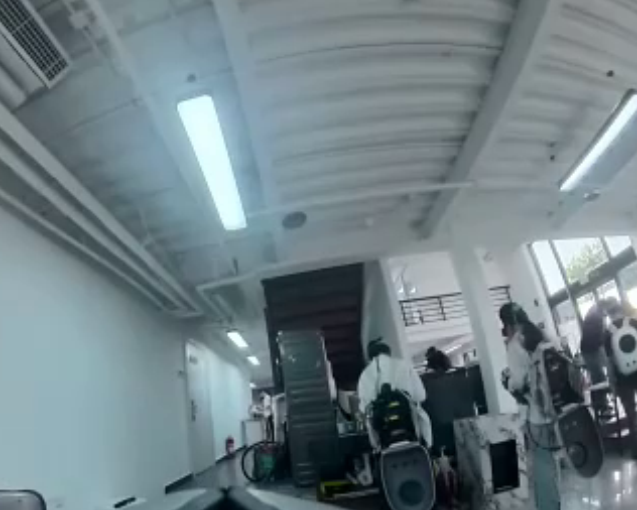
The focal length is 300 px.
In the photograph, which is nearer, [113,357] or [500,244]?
[113,357]

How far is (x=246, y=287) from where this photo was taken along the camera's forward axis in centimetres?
371.5

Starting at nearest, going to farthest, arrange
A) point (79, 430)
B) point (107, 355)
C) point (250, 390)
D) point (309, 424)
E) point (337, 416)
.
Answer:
1. point (79, 430)
2. point (107, 355)
3. point (309, 424)
4. point (337, 416)
5. point (250, 390)

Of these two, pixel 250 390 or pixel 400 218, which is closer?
pixel 400 218

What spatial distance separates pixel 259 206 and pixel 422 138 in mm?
1417

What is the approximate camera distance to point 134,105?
5.177 feet

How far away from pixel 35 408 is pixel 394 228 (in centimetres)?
361.2

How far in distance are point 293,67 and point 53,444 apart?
2684mm

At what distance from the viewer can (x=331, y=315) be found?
4.112 m

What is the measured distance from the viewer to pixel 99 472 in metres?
1.395

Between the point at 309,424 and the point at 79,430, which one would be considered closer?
the point at 79,430

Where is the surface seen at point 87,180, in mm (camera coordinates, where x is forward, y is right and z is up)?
(1849, -1602, 652)

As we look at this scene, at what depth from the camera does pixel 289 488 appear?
2.420m

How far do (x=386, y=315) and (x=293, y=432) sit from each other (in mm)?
1660

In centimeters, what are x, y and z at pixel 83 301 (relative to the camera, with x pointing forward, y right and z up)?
(188.9, -179.9, -27.0)

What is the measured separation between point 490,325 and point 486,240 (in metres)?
1.010

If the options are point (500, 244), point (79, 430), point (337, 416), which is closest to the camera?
point (79, 430)

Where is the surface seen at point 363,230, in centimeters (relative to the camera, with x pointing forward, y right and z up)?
(348.7, 49.0, 26.5)

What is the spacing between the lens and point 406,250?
11.548 ft

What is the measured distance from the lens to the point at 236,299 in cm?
395.0

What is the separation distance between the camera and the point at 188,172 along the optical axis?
6.509ft

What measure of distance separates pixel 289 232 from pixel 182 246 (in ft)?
3.614

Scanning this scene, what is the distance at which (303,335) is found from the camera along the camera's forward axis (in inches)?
126.27
